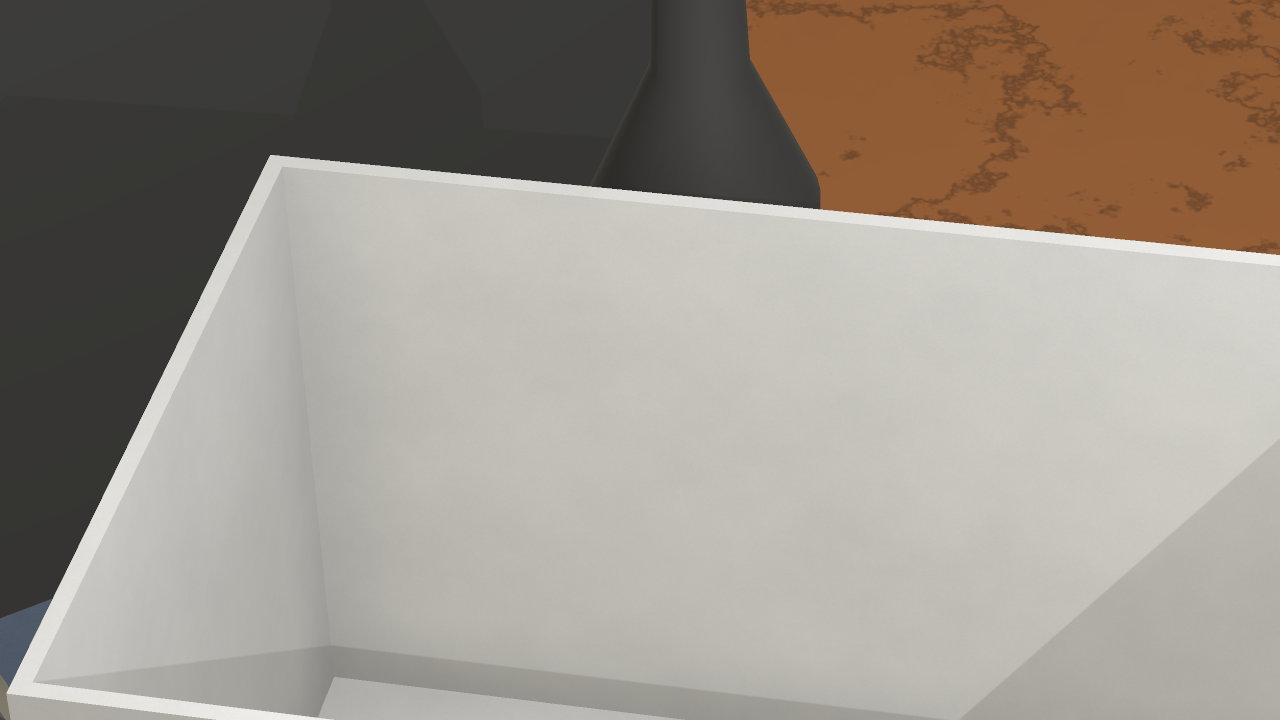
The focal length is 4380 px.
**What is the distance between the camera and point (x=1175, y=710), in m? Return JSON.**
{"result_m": 1.45}

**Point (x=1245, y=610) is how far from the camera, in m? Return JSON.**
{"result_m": 1.42}

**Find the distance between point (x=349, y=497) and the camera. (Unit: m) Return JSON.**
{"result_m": 1.47}

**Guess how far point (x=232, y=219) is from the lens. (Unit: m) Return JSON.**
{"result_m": 1.84}

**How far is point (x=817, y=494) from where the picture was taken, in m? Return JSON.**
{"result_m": 1.43}

